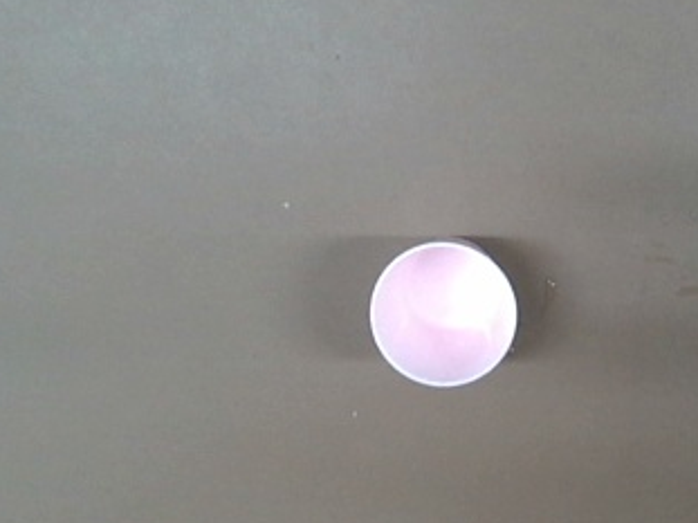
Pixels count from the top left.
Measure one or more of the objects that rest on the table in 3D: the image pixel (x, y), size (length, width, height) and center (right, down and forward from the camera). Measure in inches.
1. pink cup: [443, 313], [3.0, 2.7, 2.8], [2.2, 1.1, 19.5] in

